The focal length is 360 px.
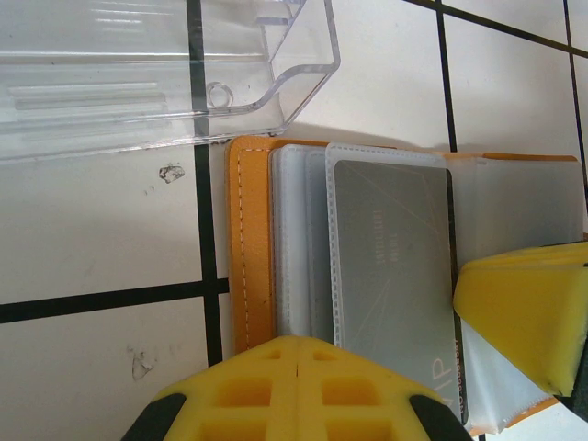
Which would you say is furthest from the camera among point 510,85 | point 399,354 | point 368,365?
point 510,85

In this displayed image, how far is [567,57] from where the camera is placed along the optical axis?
7.42 inches

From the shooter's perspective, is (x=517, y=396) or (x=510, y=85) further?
(x=510, y=85)

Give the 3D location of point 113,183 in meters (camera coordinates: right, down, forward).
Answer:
(-0.043, -0.009, 0.086)

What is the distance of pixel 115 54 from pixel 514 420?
0.561ft

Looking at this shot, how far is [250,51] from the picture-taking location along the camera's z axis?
105 millimetres

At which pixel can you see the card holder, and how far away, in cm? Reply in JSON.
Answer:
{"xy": [250, 249], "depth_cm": 9.3}

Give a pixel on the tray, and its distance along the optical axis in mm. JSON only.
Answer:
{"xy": [139, 83], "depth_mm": 90}

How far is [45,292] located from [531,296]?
0.118m

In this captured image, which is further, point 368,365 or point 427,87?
point 427,87

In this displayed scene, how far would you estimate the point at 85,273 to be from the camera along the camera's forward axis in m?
0.082

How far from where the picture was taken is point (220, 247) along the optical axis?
0.097 meters

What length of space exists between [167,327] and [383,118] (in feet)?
0.316

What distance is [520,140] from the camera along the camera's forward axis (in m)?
0.164

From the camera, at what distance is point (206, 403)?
2.44 inches

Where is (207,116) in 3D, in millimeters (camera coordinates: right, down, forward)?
(-23, -29, 97)

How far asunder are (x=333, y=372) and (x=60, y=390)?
60 millimetres

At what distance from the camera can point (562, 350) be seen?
0.087 m

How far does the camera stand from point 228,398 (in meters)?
0.072
